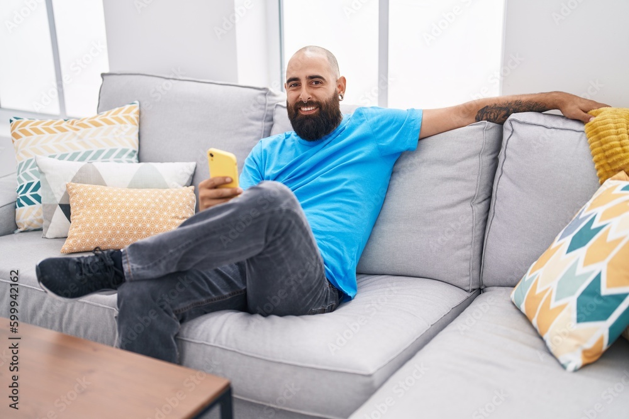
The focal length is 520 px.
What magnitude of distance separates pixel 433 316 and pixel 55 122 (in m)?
1.82

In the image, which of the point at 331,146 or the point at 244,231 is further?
the point at 331,146

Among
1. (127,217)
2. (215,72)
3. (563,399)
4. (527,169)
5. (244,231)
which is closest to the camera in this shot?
(563,399)

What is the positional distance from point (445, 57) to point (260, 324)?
4.53 ft

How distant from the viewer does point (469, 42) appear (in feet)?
6.75

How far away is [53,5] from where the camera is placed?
345 centimetres

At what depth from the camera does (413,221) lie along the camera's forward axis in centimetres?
171

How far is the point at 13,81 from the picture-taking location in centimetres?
390

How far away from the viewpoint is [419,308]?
1451 millimetres

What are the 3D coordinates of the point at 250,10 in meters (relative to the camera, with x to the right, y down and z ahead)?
(-0.31, -0.95, 2.51)

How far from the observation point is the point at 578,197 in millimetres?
1479

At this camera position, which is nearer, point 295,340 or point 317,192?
point 295,340

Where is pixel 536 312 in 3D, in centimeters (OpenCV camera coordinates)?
(53, 25, 126)

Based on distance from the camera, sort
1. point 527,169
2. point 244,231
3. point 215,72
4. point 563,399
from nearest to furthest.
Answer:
point 563,399 → point 244,231 → point 527,169 → point 215,72

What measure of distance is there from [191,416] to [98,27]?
3.20m

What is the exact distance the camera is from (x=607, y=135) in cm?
143

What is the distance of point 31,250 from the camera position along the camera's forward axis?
194 cm

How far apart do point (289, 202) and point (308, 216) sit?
37cm

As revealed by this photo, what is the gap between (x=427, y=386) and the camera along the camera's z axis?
3.55 feet

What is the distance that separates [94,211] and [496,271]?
1.41 metres

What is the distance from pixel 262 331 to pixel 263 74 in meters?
1.66

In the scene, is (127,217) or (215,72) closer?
(127,217)

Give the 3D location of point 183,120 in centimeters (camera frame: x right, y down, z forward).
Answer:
(-56, -38, 225)
